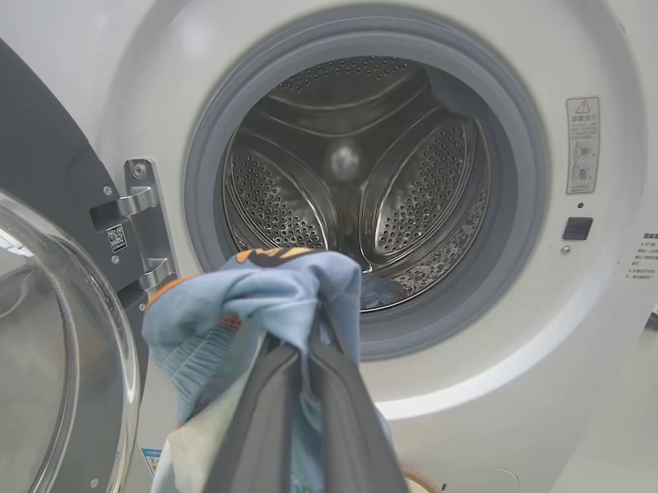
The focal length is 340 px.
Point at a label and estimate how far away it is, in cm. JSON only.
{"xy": [582, 107], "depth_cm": 27.4}
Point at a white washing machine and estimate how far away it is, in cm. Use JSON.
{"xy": [530, 206], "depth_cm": 31.2}
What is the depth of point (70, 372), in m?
0.243
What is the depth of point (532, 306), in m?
0.354
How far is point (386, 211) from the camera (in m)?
0.695
